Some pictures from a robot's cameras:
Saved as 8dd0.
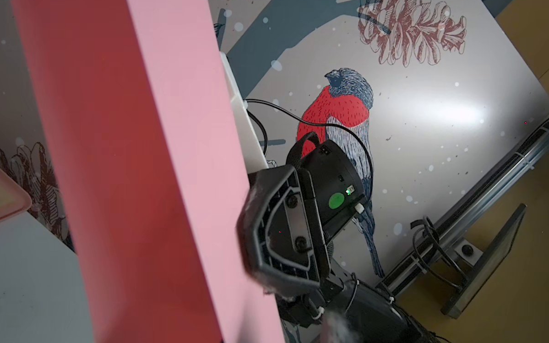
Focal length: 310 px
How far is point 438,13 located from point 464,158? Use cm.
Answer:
My estimate is 30.1 cm.
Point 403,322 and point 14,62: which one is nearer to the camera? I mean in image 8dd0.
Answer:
Point 403,322 sits closer.
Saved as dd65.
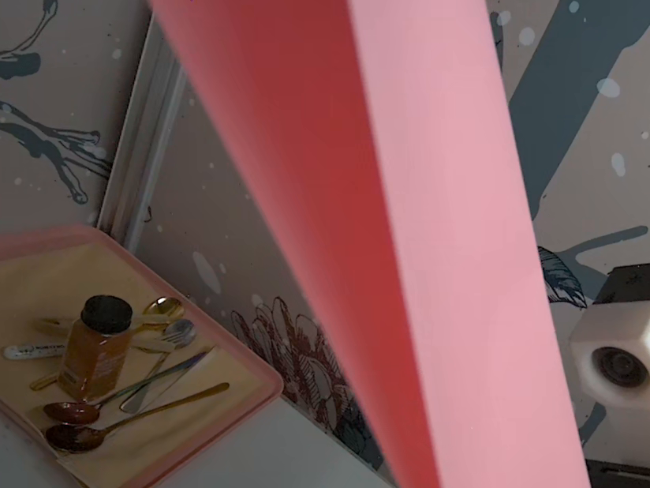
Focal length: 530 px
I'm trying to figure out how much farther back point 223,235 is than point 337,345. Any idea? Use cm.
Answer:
Point 223,235 is 76.7 cm farther back.
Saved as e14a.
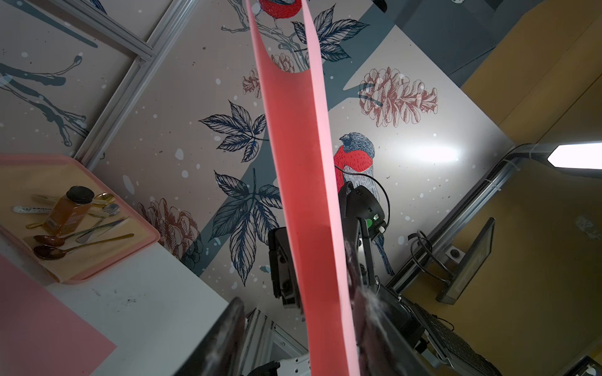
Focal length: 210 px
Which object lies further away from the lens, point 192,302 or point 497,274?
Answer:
Point 497,274 lies farther out.
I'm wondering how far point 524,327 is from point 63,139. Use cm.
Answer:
About 162.6 cm.
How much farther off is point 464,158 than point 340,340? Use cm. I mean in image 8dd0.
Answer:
Around 60.1 cm, I think.
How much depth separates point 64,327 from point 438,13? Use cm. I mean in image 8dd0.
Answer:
It's 10.3 cm deeper.
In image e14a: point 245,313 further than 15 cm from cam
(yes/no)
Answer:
no
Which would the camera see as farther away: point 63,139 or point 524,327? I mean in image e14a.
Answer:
The more distant is point 524,327.
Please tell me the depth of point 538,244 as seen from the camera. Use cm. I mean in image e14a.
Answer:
Roughly 72.3 cm from the viewpoint.
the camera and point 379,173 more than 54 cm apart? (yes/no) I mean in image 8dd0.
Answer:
yes
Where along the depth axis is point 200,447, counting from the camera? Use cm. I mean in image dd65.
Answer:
Depth: 65.3 cm.
